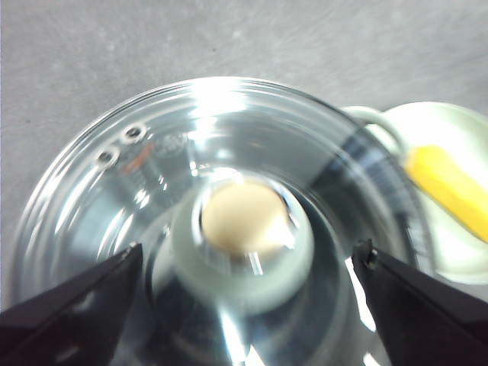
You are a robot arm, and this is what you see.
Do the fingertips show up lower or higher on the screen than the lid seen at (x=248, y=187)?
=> lower
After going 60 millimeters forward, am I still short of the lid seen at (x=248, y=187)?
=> no
